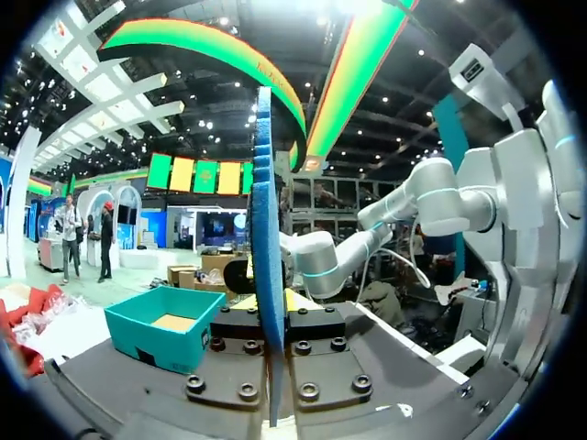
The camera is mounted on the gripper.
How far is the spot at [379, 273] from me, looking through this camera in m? 2.55 m
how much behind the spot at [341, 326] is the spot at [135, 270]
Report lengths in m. 4.07 m
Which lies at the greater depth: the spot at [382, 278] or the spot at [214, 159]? the spot at [214, 159]
